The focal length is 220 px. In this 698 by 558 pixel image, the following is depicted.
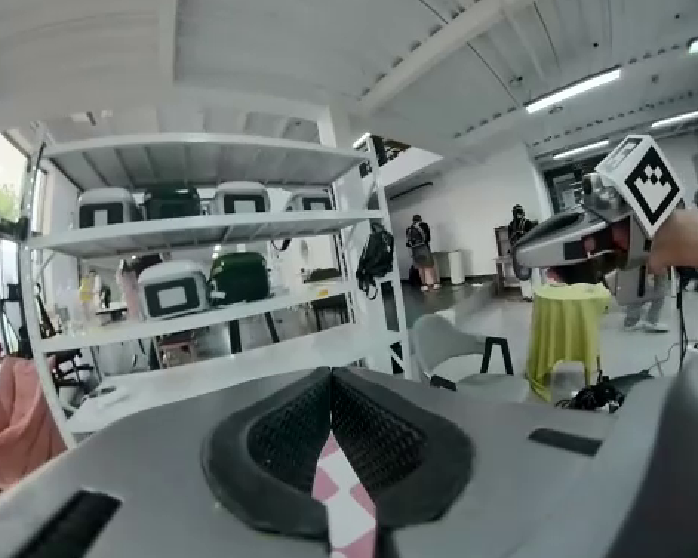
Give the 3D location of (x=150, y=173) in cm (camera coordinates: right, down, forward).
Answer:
(-117.0, -60.8, 93.9)

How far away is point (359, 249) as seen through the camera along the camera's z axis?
1.845m

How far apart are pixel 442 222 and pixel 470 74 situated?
333.2 centimetres

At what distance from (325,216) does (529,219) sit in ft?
14.423

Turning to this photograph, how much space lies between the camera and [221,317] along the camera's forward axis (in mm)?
880

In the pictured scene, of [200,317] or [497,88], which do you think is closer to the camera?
[200,317]

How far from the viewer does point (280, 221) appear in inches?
41.45

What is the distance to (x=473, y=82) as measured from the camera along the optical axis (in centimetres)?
182.8

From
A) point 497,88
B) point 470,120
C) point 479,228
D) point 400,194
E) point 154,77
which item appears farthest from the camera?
point 400,194

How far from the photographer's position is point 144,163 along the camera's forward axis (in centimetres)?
81.9

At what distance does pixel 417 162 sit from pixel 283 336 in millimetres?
3882

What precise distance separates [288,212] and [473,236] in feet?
14.896

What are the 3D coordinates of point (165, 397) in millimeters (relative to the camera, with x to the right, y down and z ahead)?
(-858, 595, 812)

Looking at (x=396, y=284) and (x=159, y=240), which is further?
(x=396, y=284)

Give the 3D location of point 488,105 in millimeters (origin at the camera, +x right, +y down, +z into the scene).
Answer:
(1960, -2286, 2287)

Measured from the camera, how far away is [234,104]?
4.618 ft

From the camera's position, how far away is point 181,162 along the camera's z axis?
3.090 feet

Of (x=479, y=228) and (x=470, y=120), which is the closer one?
(x=470, y=120)

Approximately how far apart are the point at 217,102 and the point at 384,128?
1.878m

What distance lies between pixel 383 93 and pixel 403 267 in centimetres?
441.2

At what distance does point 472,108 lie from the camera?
238.1cm

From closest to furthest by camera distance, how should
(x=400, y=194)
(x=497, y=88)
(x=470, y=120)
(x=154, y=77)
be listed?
1. (x=154, y=77)
2. (x=497, y=88)
3. (x=470, y=120)
4. (x=400, y=194)

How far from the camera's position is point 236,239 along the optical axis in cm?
140.0
